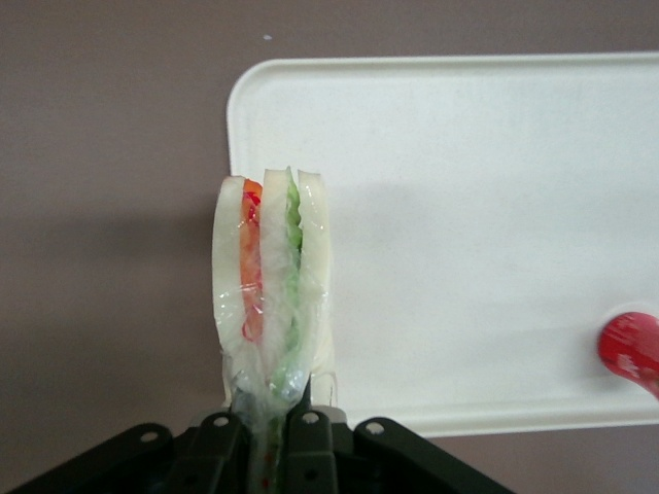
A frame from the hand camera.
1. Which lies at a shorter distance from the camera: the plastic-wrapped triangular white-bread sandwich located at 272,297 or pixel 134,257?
That's the plastic-wrapped triangular white-bread sandwich located at 272,297.
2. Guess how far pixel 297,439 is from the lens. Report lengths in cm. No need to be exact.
10 cm from the camera.
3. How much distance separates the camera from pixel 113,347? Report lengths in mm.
I'd say 291 mm.
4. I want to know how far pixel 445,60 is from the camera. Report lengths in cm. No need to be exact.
26 cm.
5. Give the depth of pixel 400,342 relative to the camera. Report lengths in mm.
That's 300 mm.
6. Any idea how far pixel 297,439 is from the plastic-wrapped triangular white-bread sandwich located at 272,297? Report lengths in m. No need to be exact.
They're about 0.04 m apart.
